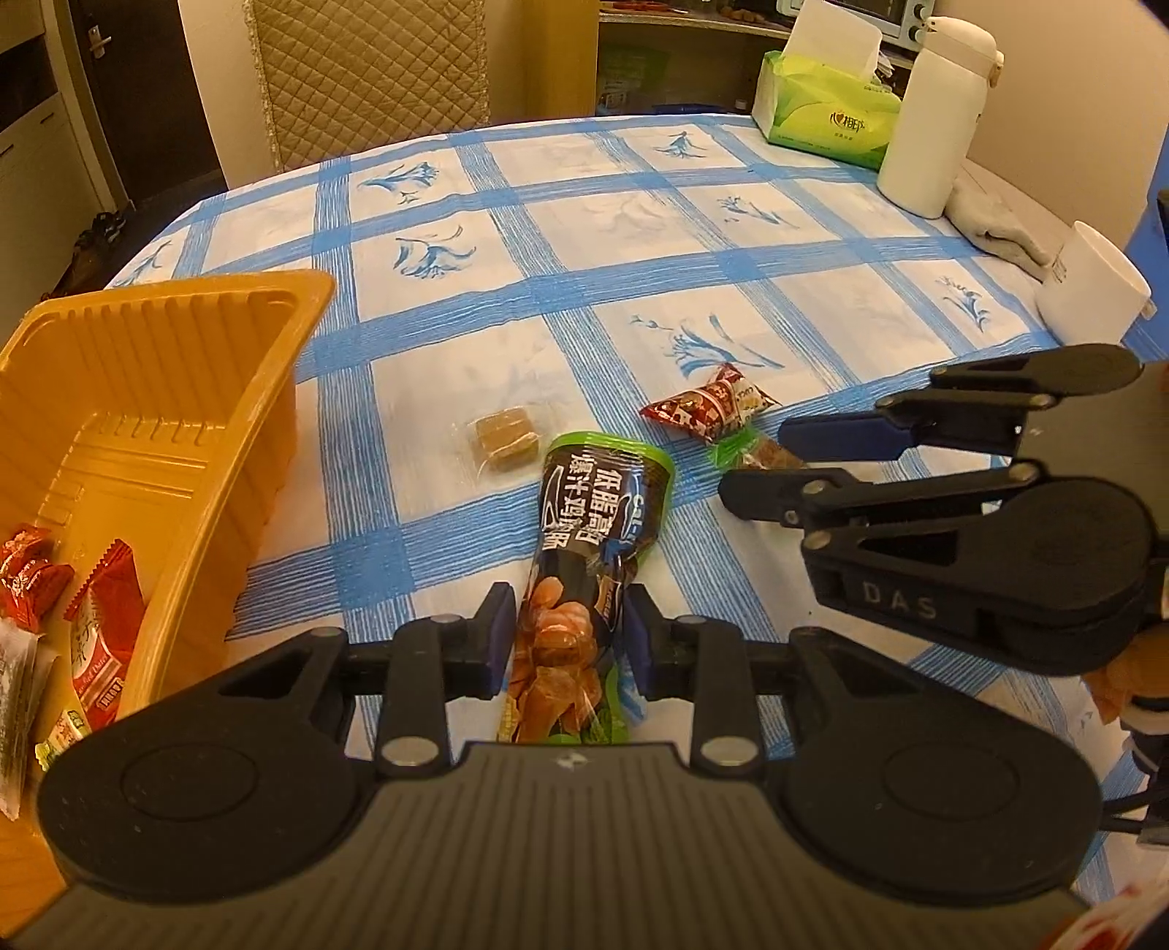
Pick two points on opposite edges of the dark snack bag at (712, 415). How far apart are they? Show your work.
Actual size ≈ 2.1 cm
Endpoints: (698, 389), (723, 435)
Size in pixels = √((723 - 698)² + (435 - 389)²) = 52 px
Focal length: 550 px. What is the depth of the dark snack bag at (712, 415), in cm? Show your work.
Depth = focal length · actual size / size in pixels = 550 · 2.1 / 52 = 22.2 cm
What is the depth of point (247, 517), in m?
0.159
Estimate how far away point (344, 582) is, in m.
0.174
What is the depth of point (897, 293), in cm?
28.4
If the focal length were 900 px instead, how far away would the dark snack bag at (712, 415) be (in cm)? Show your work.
Depth = focal length · actual size / size in pixels = 900 · 2.1 / 52 = 36.3 cm
